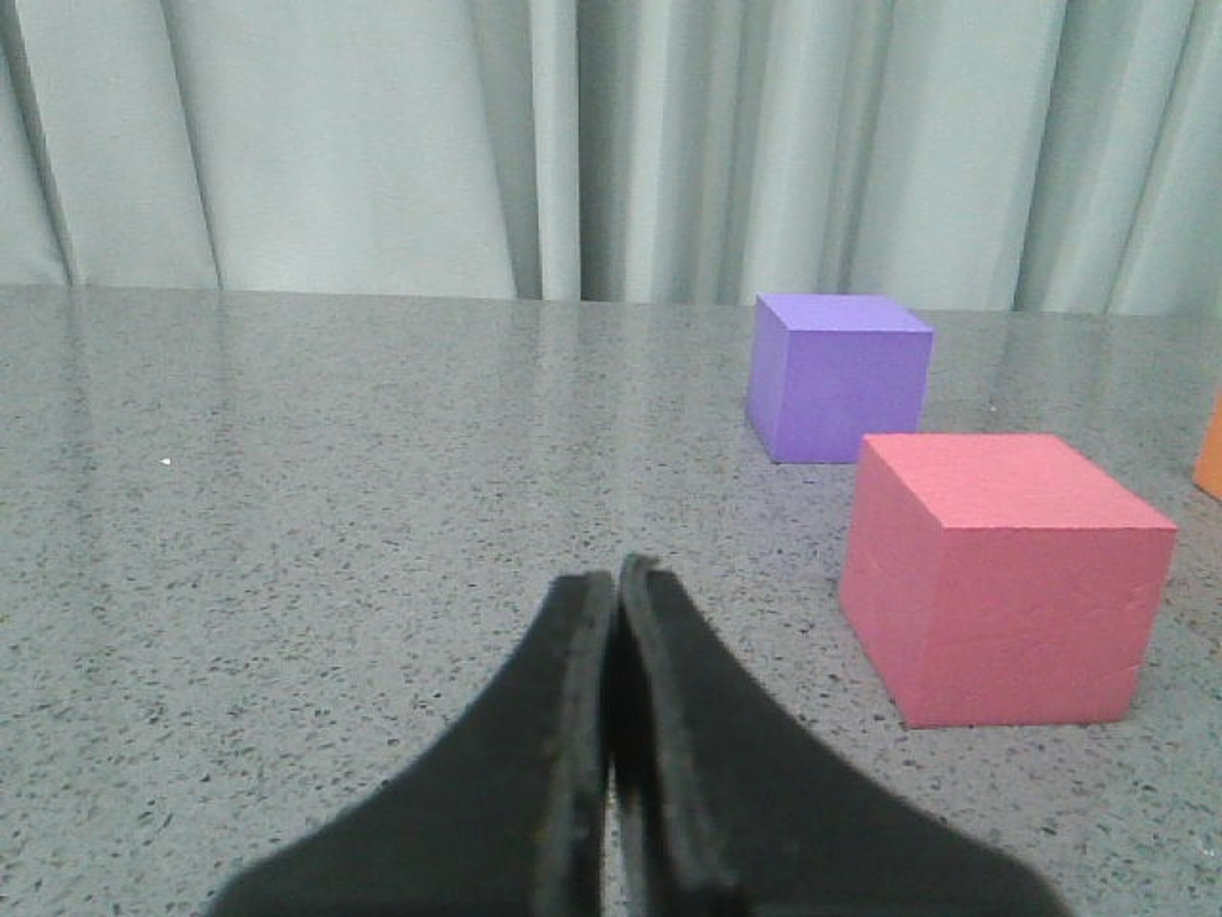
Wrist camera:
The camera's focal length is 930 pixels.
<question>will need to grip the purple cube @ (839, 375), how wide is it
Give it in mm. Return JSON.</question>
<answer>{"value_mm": 81}</answer>
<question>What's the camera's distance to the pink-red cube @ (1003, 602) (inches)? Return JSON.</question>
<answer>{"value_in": 9.2}</answer>
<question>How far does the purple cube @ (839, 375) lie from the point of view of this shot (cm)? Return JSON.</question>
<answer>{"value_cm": 38.8}</answer>
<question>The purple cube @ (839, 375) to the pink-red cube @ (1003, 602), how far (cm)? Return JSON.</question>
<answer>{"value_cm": 16.7}</answer>
